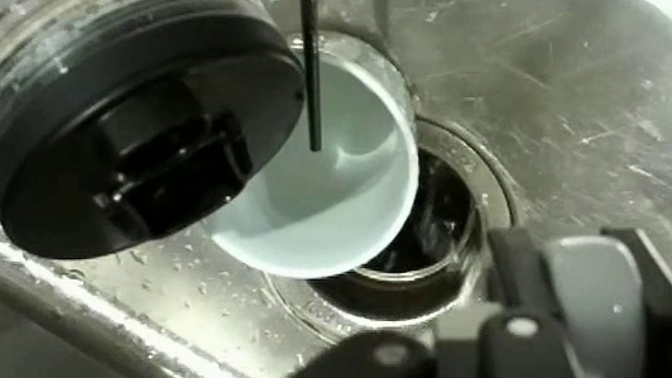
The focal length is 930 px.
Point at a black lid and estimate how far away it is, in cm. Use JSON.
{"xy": [129, 146], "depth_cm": 23.1}
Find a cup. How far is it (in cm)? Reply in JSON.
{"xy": [315, 219], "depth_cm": 38.1}
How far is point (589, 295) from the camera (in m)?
0.15
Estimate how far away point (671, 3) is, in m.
0.37
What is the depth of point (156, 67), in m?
0.23
